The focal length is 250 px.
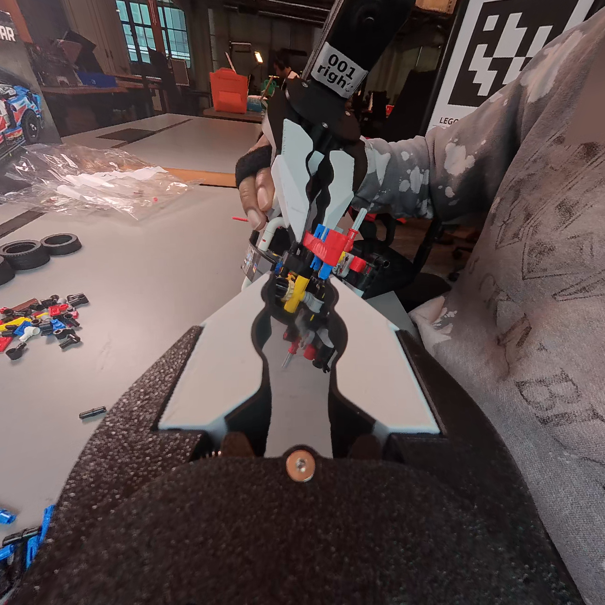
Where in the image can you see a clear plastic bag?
[88, 176]

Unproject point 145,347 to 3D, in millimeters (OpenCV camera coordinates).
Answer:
(-159, 45, 256)

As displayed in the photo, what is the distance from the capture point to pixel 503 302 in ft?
0.713

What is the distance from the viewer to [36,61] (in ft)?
6.610

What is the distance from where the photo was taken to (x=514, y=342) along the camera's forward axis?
192 mm

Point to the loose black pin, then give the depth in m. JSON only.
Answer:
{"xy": [92, 412], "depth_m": 0.198}

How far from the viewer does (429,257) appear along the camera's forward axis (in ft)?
6.636

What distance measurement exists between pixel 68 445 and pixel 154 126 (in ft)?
4.256

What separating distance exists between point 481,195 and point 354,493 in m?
0.410

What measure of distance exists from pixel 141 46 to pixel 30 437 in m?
6.193

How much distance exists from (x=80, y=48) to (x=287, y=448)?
4.054 metres

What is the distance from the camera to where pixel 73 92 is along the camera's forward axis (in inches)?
89.03

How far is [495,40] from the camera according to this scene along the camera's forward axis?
479 mm

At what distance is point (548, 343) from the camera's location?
0.559 ft

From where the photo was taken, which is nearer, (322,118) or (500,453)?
(500,453)

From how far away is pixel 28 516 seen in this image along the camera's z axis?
153mm

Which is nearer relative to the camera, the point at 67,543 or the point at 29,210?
the point at 67,543

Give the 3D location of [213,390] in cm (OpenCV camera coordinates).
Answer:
(-2.5, 2.5, 7.1)
